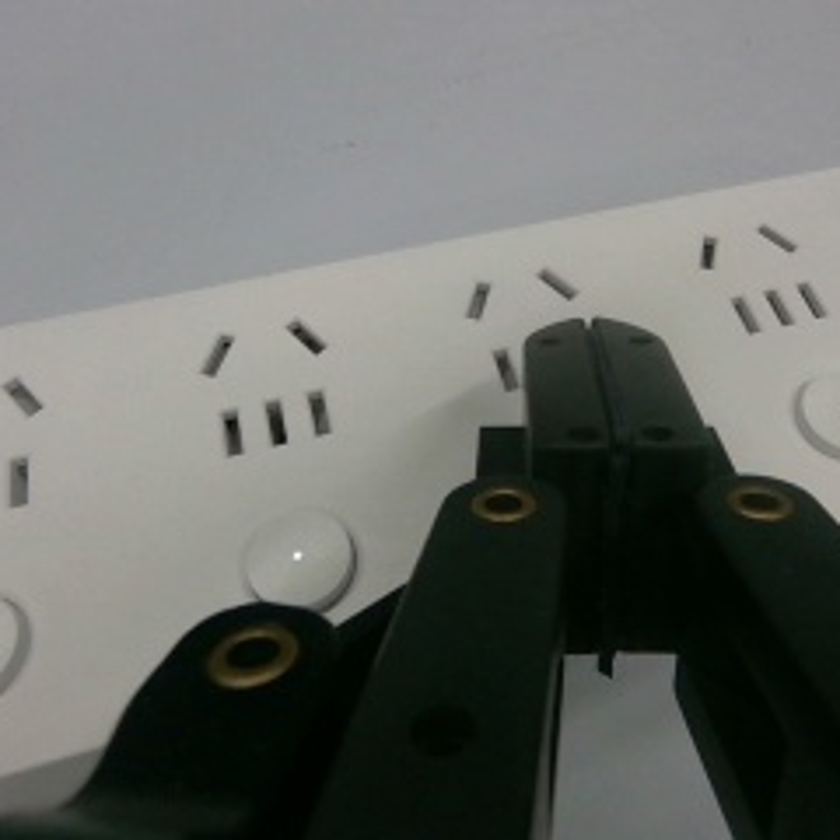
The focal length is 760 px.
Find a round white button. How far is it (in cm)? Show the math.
Position in the image: (299, 558)
Edges: (243, 561), (355, 561)
Apparent size = 355 − 243 = 112 px
Physical size ≈ 1.5 cm
Distance from the camera = focal length × physical size ÷ apparent size = 760 × 1.5 ÷ 112 = 10.2 cm
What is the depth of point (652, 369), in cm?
9.2
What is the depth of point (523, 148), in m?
0.189
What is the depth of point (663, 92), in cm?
20.2
